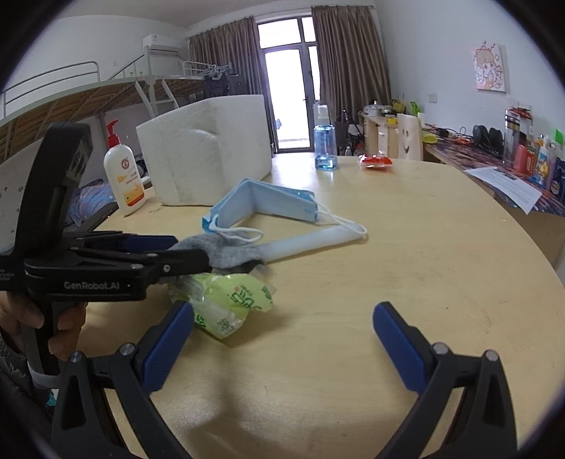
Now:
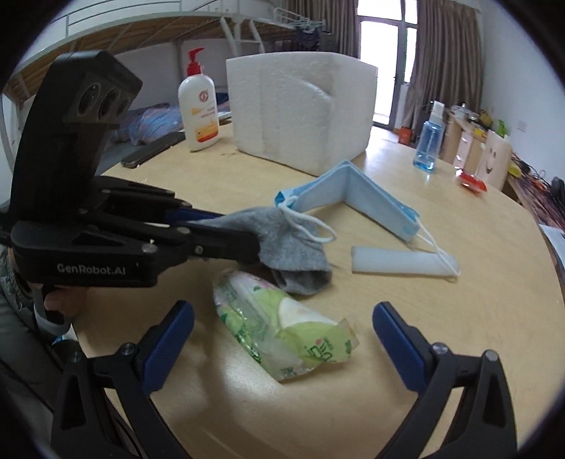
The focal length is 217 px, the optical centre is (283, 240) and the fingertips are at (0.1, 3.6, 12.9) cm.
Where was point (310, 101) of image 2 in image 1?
[201, 144]
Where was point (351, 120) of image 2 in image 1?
[244, 150]
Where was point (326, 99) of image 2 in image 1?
[213, 138]
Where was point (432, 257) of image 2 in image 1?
[337, 229]
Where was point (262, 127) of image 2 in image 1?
[173, 179]
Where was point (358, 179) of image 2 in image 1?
[259, 188]
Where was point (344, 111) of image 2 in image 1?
[233, 144]
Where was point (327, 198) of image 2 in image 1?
[241, 213]
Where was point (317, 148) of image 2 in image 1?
[217, 182]
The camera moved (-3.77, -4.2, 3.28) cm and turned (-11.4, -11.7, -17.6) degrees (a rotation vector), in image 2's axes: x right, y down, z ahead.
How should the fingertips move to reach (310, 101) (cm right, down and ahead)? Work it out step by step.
Same point in image 1: (201, 144)
Lens distortion: too large to triangulate
Depth ≈ 20.4 cm
Right of the camera ≈ 3.1 cm
Down from the camera ≈ -15.5 cm
From the fingertips = (right, down, depth) - fingertips = (3.1, -15.5, 20.4) - (0.1, 3.6, 12.9) = (3.0, -19.1, 7.5) cm
Is that point where the fingertips would close? no
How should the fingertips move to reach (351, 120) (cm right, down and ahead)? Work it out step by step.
Same point in image 1: (244, 150)
Lens distortion: too large to triangulate
Depth ≈ 24.5 cm
Right of the camera ≈ 9.1 cm
Down from the camera ≈ -15.8 cm
From the fingertips = (right, down, depth) - fingertips = (9.1, -15.8, 24.5) - (0.1, 3.6, 12.9) = (9.0, -19.4, 11.6) cm
Is that point where the fingertips would close? no
